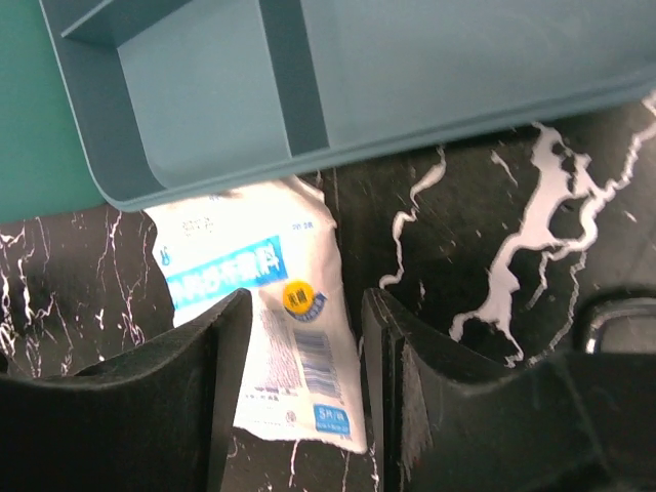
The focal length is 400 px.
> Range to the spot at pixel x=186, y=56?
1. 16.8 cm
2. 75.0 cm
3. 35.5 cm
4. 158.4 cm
1
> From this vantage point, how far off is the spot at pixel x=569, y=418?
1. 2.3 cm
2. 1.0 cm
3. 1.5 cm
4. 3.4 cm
4
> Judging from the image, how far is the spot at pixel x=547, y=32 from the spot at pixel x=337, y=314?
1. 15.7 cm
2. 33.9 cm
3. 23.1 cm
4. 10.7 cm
4
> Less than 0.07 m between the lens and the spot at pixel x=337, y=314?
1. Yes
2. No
2
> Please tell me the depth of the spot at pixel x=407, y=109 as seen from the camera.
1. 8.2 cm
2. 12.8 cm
2
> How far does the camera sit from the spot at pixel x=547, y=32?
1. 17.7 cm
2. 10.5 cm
2
